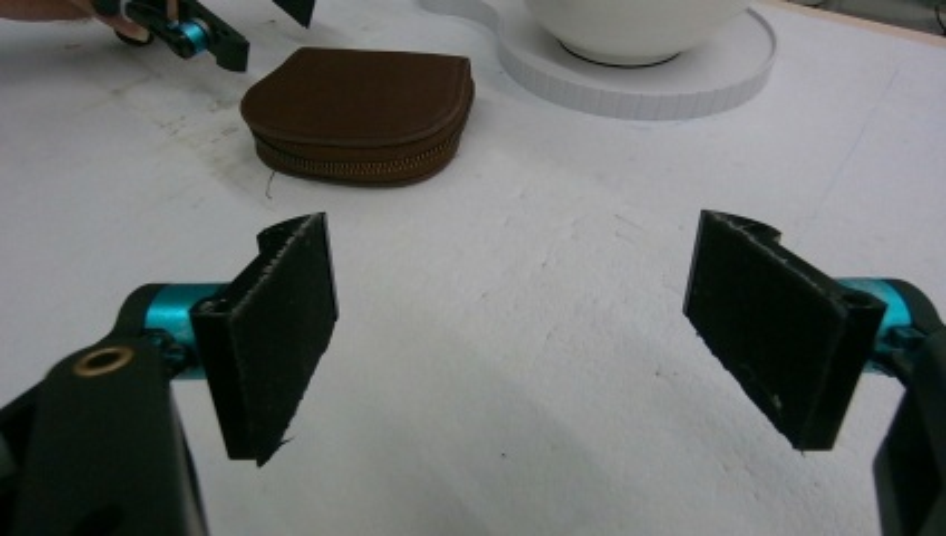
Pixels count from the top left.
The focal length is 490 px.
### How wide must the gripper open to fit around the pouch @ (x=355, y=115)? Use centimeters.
10.3cm

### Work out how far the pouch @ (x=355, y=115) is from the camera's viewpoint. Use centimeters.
21.7cm

